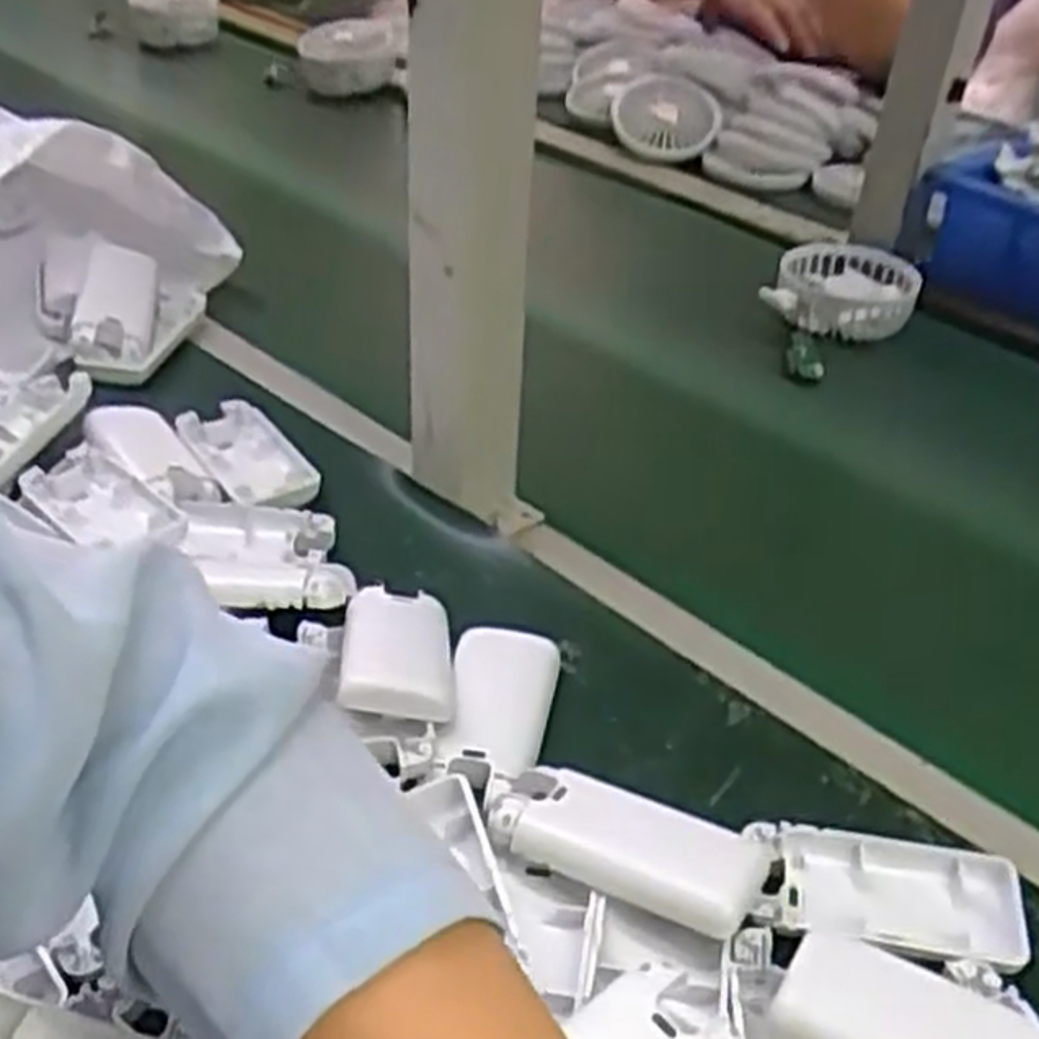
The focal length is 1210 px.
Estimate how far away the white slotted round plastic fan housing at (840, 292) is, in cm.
80.4
